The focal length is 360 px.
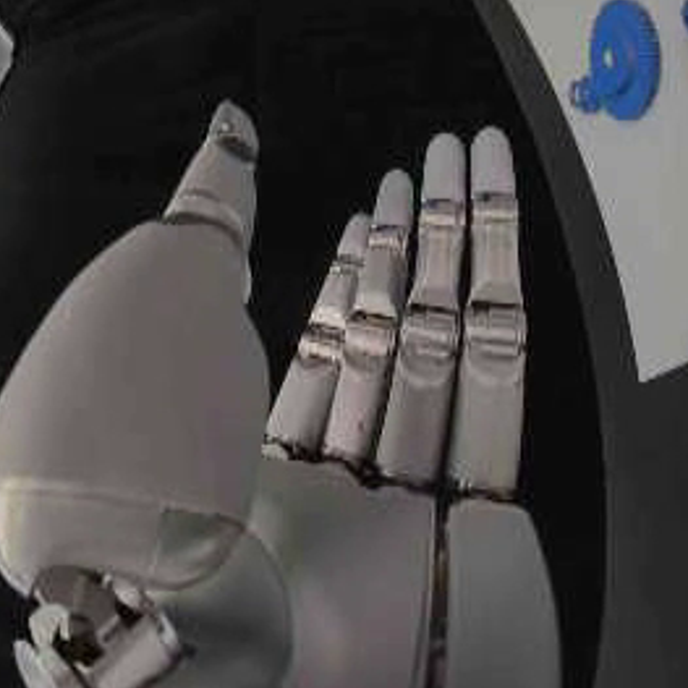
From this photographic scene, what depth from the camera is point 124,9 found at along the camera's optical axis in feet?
2.711

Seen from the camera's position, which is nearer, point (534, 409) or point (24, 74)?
point (534, 409)

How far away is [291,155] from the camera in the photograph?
26.67 inches

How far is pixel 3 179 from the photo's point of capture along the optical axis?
0.730 metres

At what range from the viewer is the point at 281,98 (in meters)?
0.706

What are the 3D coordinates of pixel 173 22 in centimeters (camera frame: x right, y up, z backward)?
(-48.3, 78.0, -78.6)

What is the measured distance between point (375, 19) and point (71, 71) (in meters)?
1.027

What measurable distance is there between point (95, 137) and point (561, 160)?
3.411 ft

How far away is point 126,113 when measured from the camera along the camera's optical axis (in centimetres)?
73.4

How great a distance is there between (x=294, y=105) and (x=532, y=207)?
527 mm

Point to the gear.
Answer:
(618, 45)

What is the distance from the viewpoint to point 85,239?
0.672 m

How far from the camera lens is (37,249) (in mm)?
675

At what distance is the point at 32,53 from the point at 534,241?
1836mm

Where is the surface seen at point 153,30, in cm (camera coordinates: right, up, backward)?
(-56.2, 77.9, -79.0)

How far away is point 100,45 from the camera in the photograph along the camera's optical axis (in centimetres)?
80.2
